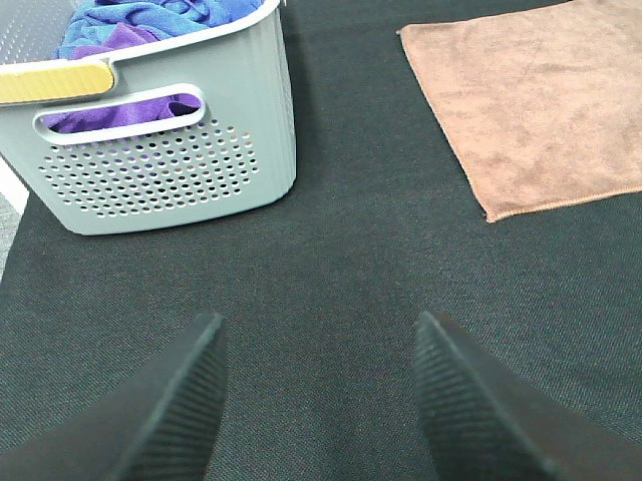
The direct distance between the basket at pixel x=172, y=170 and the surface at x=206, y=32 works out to 12.4 centimetres.
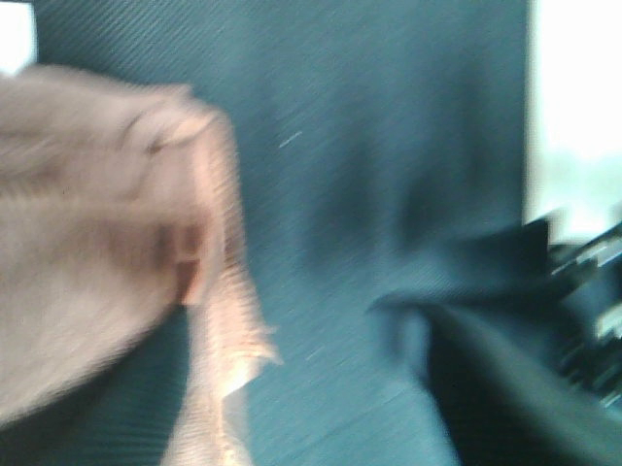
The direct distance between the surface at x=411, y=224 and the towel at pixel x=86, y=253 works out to 17.6 centimetres.
